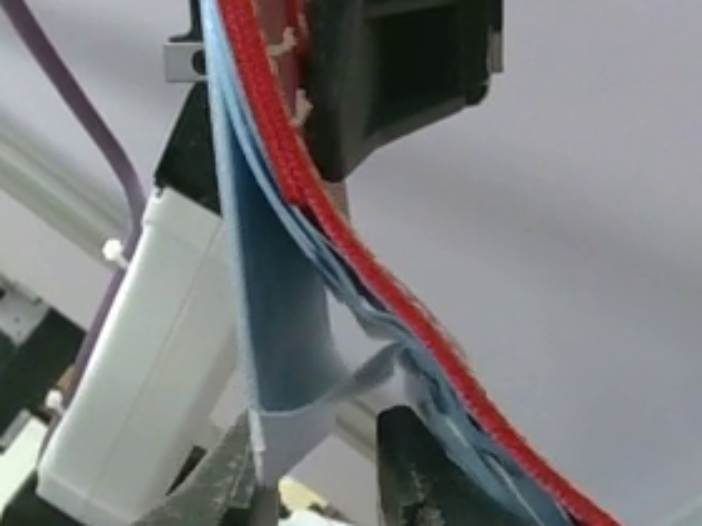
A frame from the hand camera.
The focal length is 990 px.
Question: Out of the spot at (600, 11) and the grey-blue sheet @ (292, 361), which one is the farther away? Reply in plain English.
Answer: The spot at (600, 11) is more distant.

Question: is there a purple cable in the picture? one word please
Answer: yes

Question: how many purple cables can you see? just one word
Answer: one

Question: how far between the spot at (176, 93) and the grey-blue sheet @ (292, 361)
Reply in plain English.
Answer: Straight line: 23.5 inches.

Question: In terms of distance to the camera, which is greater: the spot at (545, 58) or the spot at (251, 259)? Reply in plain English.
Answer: The farther one is the spot at (545, 58).

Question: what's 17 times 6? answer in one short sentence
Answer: 17 times 6 is 102.

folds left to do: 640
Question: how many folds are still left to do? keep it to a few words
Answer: 640 folds

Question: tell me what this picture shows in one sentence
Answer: a close-up of light blue fabric hanging along a curved red strip, with dark gripper fingers at the bottom and some white and black equipment around it.

